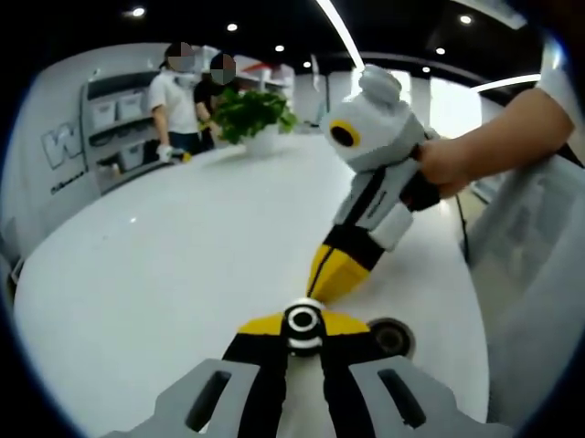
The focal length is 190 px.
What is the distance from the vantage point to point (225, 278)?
179 mm

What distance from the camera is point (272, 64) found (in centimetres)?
311.4

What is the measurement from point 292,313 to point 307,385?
5.3 cm

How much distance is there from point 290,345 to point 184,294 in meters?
0.12

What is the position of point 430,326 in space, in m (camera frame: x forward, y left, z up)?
(0.117, -0.110, -0.085)

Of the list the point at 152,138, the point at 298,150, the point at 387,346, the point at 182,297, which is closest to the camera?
the point at 387,346

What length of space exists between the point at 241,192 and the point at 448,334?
0.41 meters

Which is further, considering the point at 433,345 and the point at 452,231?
the point at 452,231

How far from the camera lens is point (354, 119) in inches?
5.01

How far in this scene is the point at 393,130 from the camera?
0.379ft

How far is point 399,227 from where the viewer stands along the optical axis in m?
0.12

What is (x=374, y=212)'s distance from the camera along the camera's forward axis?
130 mm

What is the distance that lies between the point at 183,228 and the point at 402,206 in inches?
11.58

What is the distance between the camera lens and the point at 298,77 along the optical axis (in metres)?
4.05

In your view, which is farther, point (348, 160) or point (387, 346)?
point (348, 160)

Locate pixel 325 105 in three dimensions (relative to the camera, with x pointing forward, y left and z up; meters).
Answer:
(1.782, -0.290, 1.270)

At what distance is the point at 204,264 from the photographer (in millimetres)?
198

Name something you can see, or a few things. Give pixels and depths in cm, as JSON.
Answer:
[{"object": "small metal wheel", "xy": [302, 318], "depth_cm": 12.1}, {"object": "green plant", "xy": [251, 109], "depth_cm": 60.7}]
